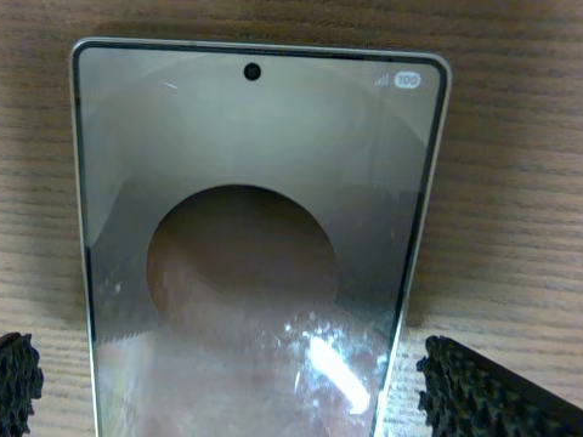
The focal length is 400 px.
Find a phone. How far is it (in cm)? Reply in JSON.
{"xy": [255, 146], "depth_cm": 8.7}
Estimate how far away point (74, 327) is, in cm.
11.1
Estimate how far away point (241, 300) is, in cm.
10.0
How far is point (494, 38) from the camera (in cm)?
8.3
